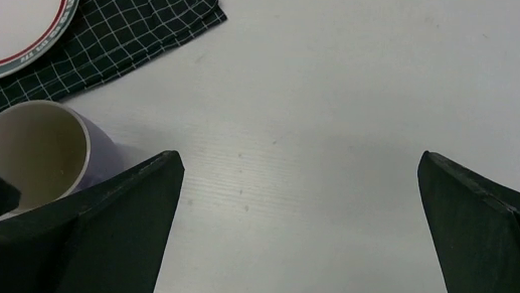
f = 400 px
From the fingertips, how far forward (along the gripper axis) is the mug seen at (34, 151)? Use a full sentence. Moving straight along its axis, the tool tip reaches the level of the mug seen at (34, 151) after 9.8 centimeters.
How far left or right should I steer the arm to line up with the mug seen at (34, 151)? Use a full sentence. Centering the tool tip on the mug seen at (34, 151) calls for a sideways translation of 21.6 centimeters left.
